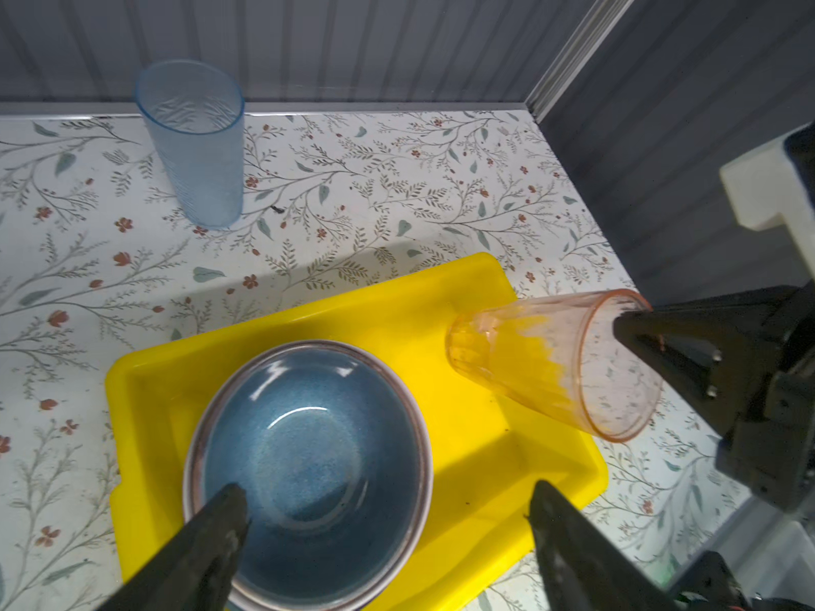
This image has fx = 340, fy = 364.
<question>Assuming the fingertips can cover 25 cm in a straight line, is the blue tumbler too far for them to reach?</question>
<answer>Yep.</answer>
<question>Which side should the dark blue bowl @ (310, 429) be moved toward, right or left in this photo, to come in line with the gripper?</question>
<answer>Right.</answer>
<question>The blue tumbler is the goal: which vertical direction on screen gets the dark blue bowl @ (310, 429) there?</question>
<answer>Up.</answer>
